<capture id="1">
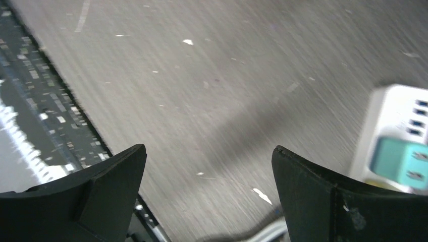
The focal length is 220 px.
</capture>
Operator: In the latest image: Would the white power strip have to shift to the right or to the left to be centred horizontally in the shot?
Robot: left
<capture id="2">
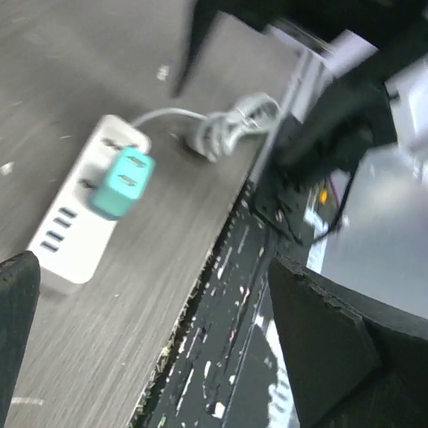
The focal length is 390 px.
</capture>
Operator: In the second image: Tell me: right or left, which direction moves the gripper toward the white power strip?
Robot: left
